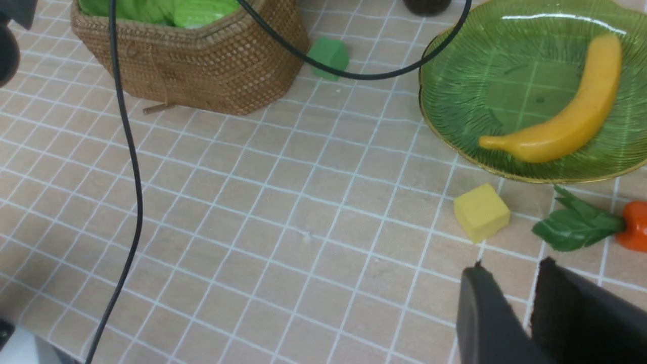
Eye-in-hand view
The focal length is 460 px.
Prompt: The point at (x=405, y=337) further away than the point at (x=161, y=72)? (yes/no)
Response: no

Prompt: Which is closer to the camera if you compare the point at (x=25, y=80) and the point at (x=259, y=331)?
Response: the point at (x=259, y=331)

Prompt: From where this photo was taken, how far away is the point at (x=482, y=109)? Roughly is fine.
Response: about 489 mm

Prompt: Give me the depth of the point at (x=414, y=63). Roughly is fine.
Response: about 502 mm

